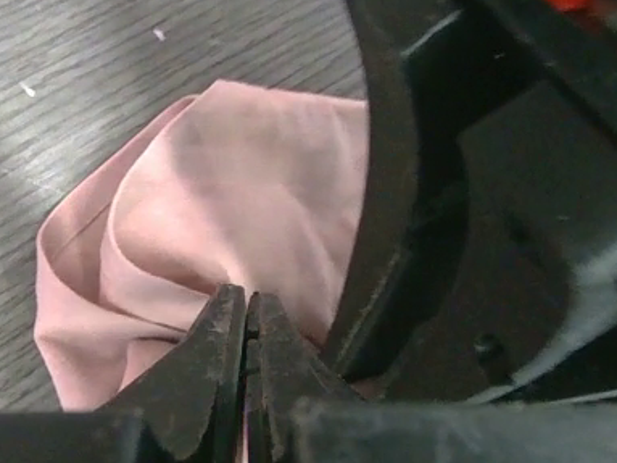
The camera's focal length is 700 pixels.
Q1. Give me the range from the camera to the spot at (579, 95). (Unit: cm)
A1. 7.6 centimetres

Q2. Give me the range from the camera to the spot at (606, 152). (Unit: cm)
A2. 7.4 centimetres

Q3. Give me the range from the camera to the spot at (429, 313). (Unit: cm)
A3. 14.5 centimetres

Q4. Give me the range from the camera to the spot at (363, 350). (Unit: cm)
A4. 14.8 centimetres

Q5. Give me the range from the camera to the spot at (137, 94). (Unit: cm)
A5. 16.5 centimetres

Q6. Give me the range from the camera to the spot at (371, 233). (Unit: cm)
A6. 13.3 centimetres

